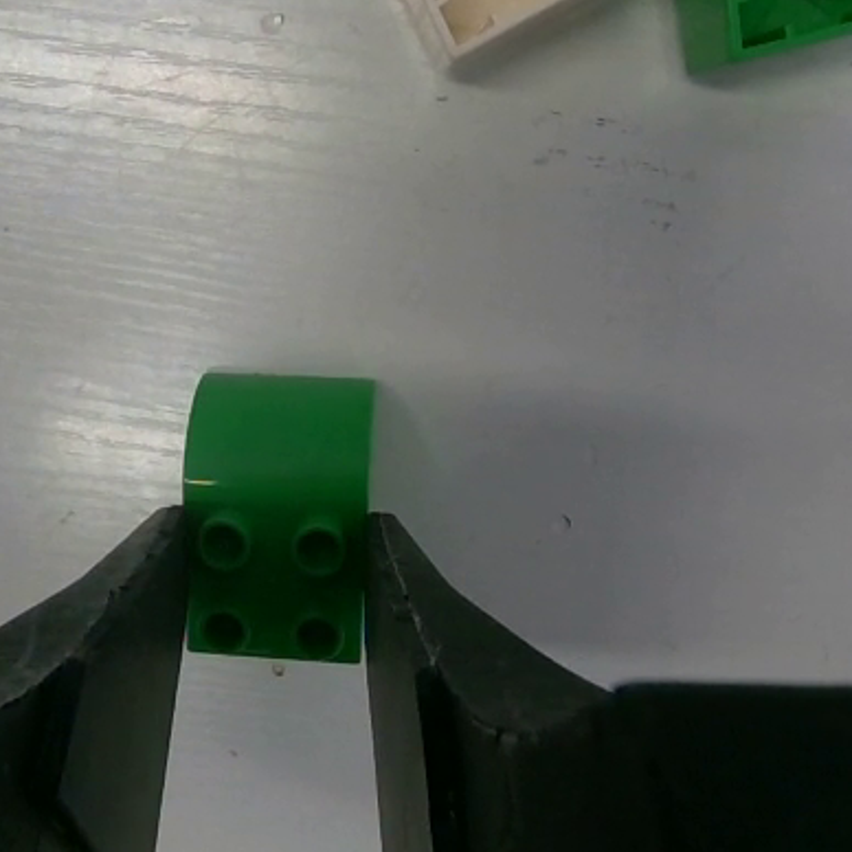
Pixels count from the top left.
Query: To drop the dark green lego near (277, 508) out of the shot soonest, which way should the camera pan, left or right?
A. right
B. left
Result: A
Query: After the wrist spins the camera 360 degrees about its viewing axis, where does the dark green lego near (277, 508) appear, right or left?
A. right
B. left
Result: B
